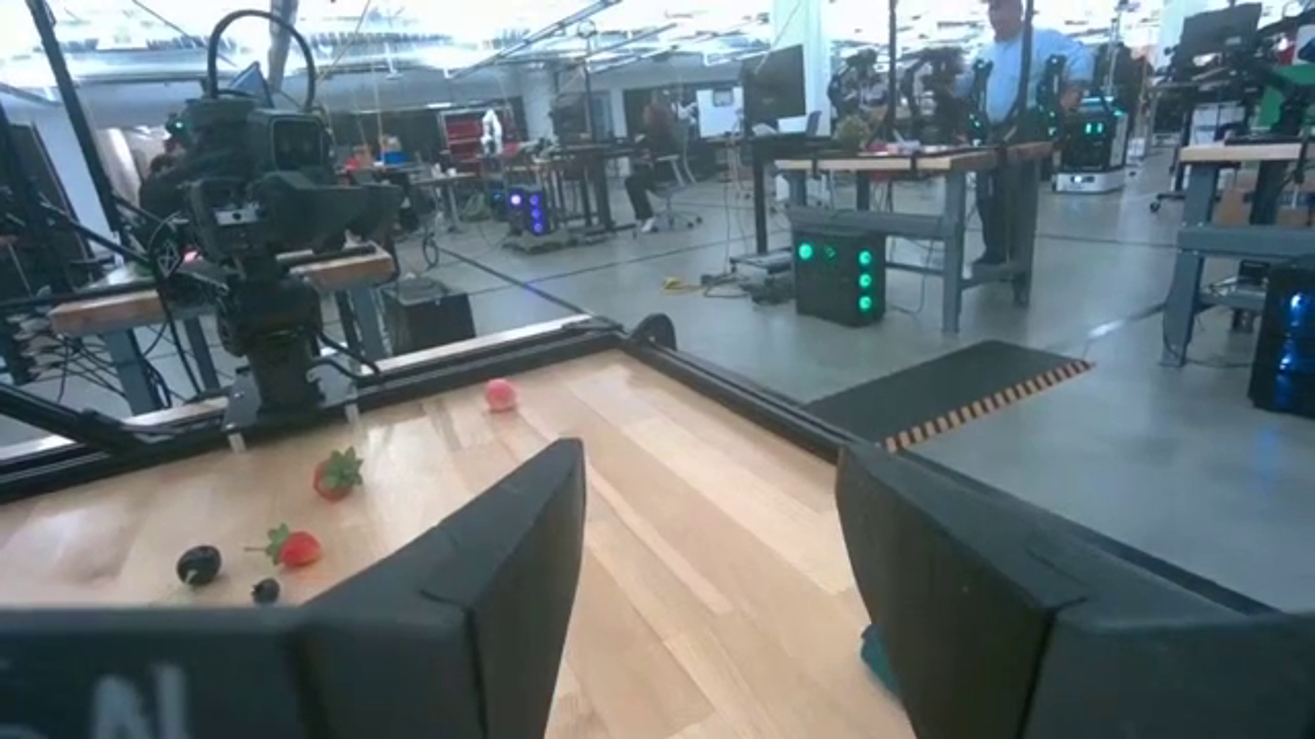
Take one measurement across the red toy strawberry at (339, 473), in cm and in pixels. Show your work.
Physical span ≈ 4.0 cm
Endpoints: (317, 491), (359, 459)
Apparent span = √((359 − 317)² + (491 − 459)²) = 53 px
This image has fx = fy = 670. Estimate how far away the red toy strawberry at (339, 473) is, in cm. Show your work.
Depth = focal length × physical span / apparent span = 670 × 4.0 / 53 = 50.6 cm
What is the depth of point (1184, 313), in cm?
275.6
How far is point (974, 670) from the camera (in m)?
0.07
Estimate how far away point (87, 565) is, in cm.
47.4
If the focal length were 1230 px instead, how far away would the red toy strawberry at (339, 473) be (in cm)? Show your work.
Depth = focal length × physical span / apparent span = 1230 × 4.0 / 53 = 92.8 cm
